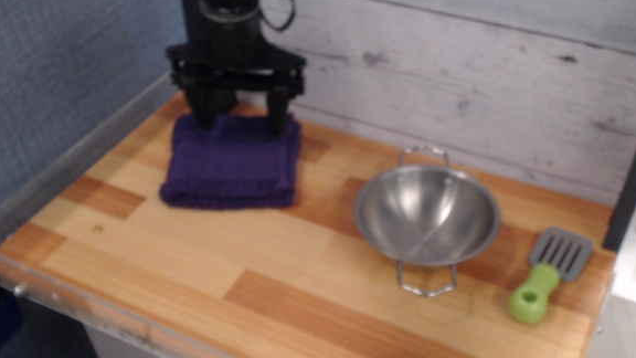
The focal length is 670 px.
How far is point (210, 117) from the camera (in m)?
0.535
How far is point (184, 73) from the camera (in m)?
0.500
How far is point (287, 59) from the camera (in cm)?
49.0
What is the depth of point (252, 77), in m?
0.504
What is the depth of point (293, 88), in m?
0.503
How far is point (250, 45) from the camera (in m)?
0.469
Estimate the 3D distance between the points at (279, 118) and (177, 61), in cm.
8.6
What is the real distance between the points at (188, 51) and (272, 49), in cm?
6.2
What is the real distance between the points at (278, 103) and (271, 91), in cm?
1.2
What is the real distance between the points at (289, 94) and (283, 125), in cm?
2.7
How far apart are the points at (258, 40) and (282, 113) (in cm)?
5.6
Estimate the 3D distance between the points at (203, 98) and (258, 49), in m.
0.057
